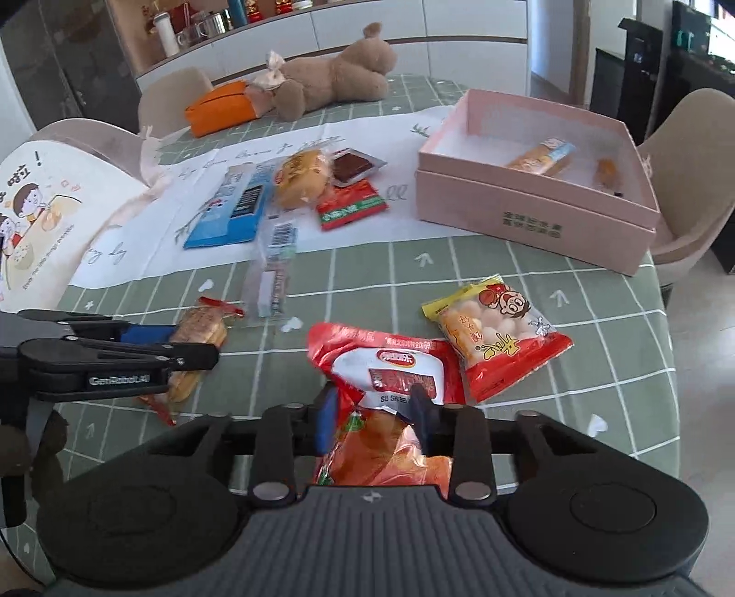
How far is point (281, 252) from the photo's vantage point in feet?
0.928

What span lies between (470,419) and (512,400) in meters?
0.118

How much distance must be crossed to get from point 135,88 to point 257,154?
1.285 metres

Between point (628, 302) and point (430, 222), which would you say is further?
point (430, 222)

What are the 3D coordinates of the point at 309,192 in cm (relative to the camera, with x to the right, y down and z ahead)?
(-5.7, -10.9, 30.2)

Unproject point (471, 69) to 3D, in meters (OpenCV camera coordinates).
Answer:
(0.394, -0.938, 1.062)

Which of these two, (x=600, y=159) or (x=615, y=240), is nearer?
(x=615, y=240)

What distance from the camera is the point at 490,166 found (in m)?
0.224

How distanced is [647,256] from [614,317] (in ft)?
0.312

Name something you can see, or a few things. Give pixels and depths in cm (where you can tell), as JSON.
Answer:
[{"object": "green checked tablecloth", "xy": [528, 284], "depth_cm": 23.4}, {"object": "red chicken snack pouch", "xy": [395, 391]}, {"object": "pink box", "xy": [533, 183], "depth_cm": 21.6}, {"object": "yellow-red snack bag", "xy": [499, 335], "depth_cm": 18.8}, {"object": "wrapped cake", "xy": [542, 158], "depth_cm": 28.4}]

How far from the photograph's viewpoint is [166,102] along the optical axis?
1.029m

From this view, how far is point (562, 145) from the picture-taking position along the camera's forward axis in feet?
0.969

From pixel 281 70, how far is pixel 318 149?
0.959 ft

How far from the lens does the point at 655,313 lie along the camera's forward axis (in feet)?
0.646

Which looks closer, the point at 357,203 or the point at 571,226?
the point at 571,226

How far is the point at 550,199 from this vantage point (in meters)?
0.218

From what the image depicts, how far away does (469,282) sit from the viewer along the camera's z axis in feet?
0.797

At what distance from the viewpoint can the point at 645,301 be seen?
0.674 ft
